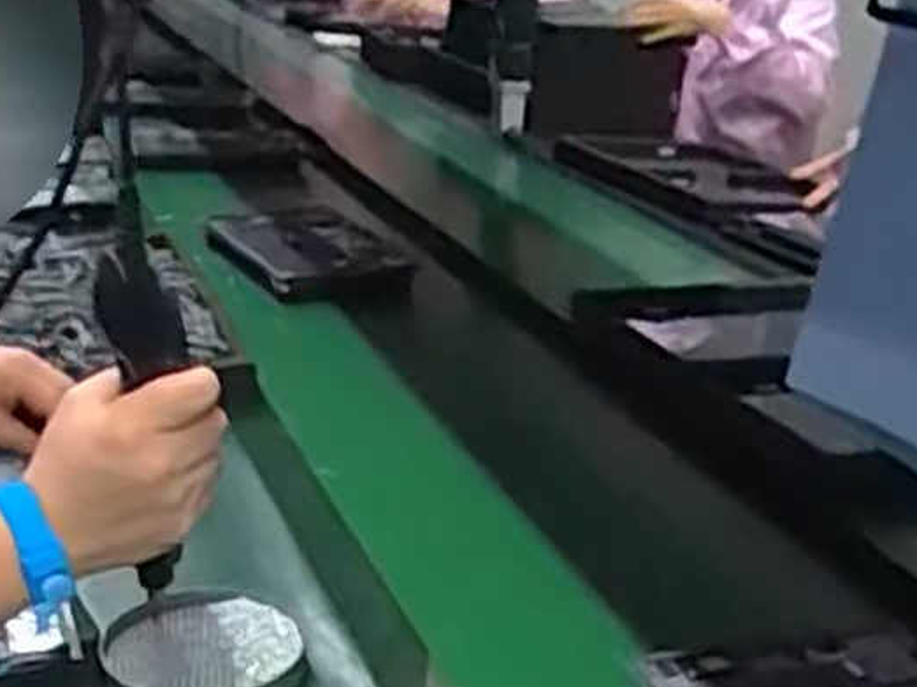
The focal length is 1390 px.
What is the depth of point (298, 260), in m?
1.458
